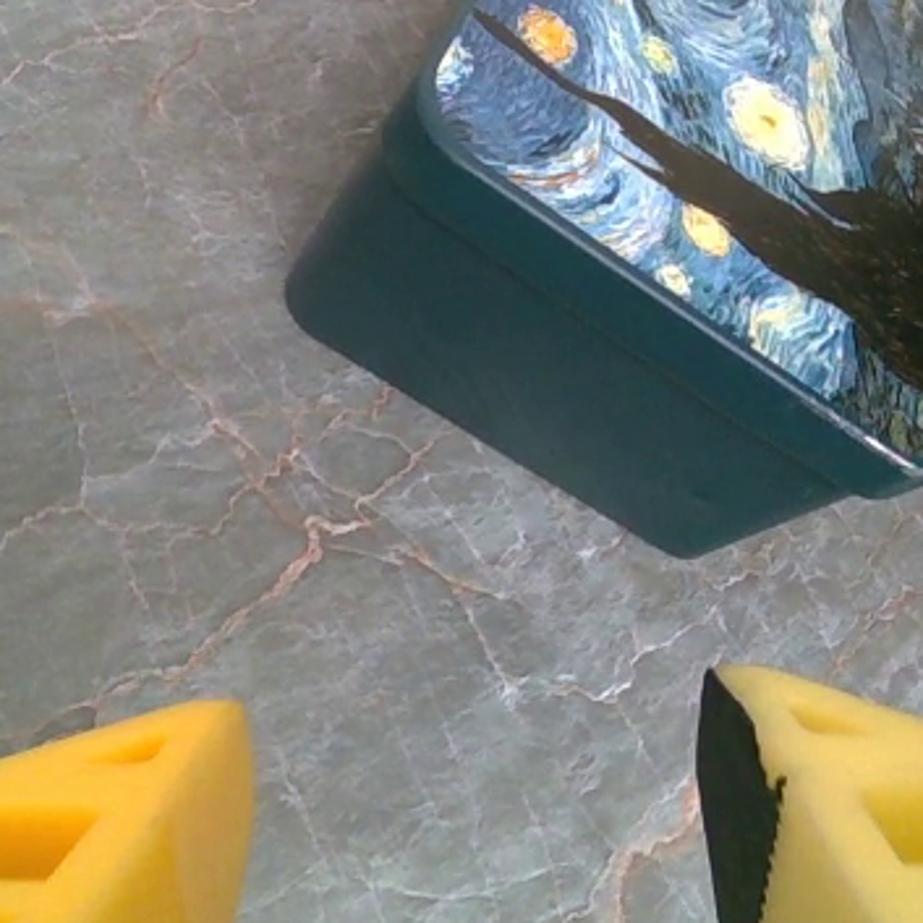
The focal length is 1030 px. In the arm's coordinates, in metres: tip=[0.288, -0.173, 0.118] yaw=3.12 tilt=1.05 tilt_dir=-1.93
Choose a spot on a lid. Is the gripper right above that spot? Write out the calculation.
Lid: pixel (696, 98)
Going straight down, the gripper lands at: (169, 812)
Gap right in the picture ≈ 0.069 m
Gap up in the picture ≈ 0.130 m
Picture right, in the arm's axes = (cos(yaw), sin(yaw)) = (cos(3.12), sin(3.12)) = (-1.000, 0.022)
Picture up, in the arm's axes = (-sin(yaw), cos(yaw)) = (-0.022, -1.000)
Move = gap right · picture right + gap up · picture up = 0.069 · (-1.000, 0.022) + 0.130 · (-0.022, -1.000) = (-0.072, -0.128) m
Goal = tip + move = (0.288, -0.173) + (-0.072, -0.128) = (0.216, -0.301) m
Length of the move = √((-0.072)² + (-0.128)²) = 0.147 m
Lined up (within 0.02 m)? 0.147 ≥ 0.02, so no
